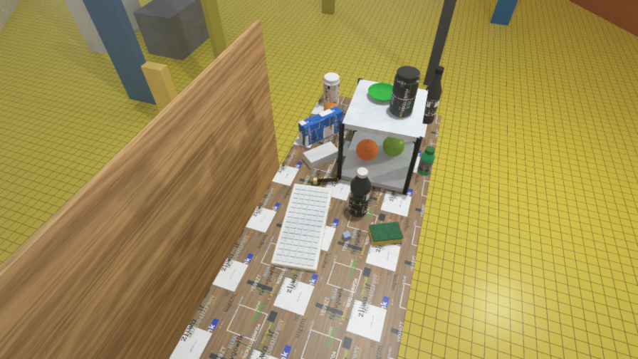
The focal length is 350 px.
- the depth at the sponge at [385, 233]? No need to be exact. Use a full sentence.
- Looking through the camera, the sponge at [385, 233] is about 104 cm away.
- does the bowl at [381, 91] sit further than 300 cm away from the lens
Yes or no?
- no
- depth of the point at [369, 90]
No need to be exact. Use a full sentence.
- The picture puts the point at [369, 90] at a depth of 113 cm.
